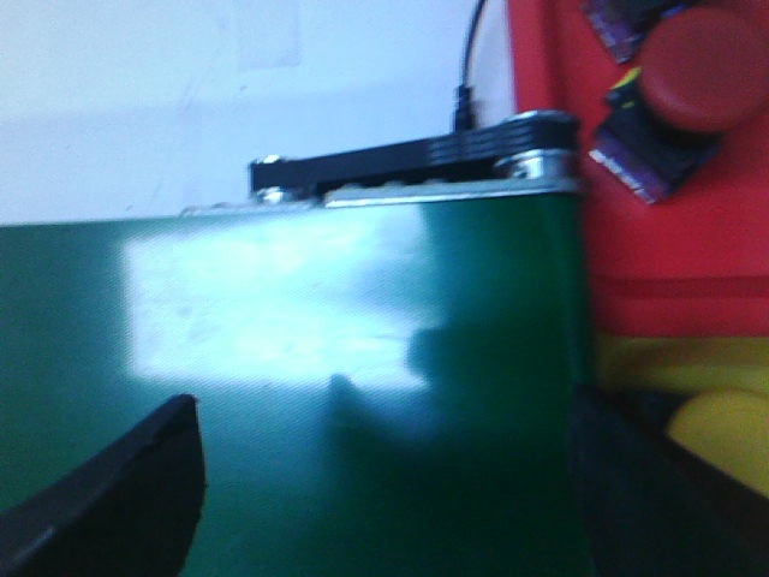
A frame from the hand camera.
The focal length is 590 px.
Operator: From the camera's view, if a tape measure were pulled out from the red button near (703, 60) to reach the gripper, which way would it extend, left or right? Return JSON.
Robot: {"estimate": "left"}
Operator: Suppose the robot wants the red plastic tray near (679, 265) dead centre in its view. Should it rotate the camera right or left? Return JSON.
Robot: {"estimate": "right"}
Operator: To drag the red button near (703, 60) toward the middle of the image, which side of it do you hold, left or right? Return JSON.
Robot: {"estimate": "left"}
